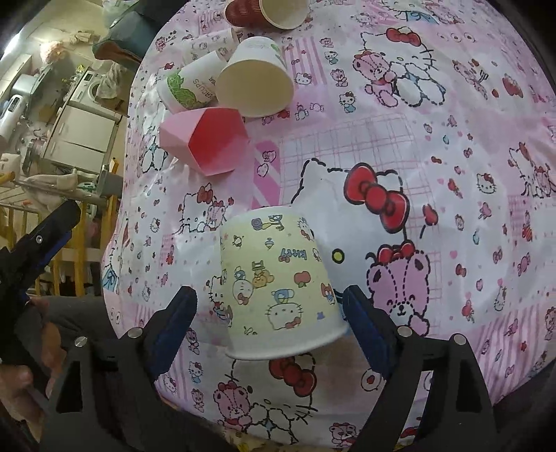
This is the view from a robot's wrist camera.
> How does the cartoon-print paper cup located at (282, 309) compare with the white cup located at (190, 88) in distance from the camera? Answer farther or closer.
closer
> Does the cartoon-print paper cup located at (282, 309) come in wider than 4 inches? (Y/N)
N
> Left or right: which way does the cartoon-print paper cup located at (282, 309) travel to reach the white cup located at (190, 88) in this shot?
left
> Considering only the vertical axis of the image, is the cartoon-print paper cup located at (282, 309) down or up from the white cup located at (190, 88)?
down
